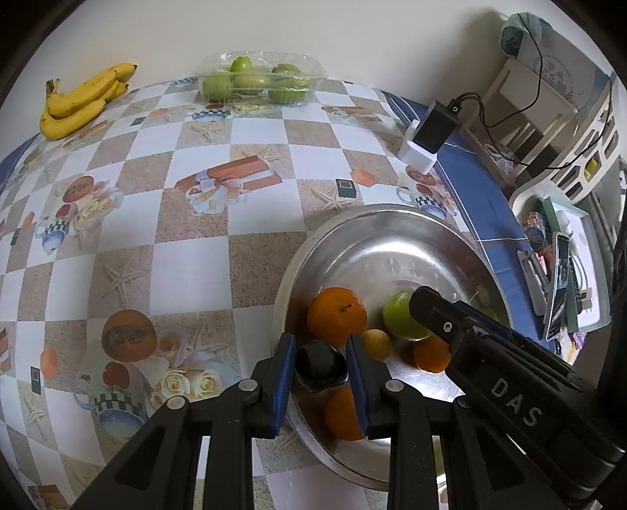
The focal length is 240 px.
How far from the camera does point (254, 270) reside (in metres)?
0.183

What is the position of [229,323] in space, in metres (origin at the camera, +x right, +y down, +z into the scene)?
(-0.063, 0.034, 0.163)

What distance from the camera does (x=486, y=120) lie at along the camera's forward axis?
1.458 ft

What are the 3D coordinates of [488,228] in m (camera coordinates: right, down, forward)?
(0.260, -0.074, 0.294)

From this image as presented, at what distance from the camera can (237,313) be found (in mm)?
167

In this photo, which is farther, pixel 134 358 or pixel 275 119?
pixel 275 119

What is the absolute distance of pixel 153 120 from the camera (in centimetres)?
22.4

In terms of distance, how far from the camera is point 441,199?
282 mm

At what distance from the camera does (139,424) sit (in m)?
0.112

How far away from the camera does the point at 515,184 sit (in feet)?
1.292

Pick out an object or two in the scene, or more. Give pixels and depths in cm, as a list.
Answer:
- small yellow fruit (376, 345): 16.0 cm
- steel bowl (391, 220): 20.4 cm
- green apple (399, 318): 16.8 cm
- white block (418, 156): 27.9 cm
- dark cherry (321, 365): 11.9 cm

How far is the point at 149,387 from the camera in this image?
0.127 metres

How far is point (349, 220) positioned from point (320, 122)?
20.1 cm

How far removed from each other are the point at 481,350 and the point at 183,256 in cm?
19.9

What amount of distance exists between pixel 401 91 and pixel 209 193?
506mm

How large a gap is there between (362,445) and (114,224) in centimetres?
28.5

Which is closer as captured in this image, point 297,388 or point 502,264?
point 297,388

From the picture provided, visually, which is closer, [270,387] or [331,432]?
[270,387]
